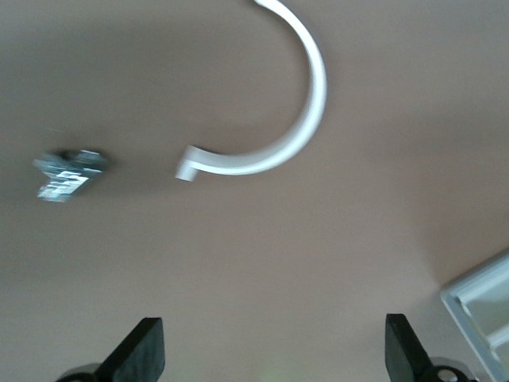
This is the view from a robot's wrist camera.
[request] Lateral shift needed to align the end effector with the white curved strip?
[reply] left by 3.4 inches
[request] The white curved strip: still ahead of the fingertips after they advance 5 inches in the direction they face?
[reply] yep
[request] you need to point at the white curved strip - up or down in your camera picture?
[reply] up
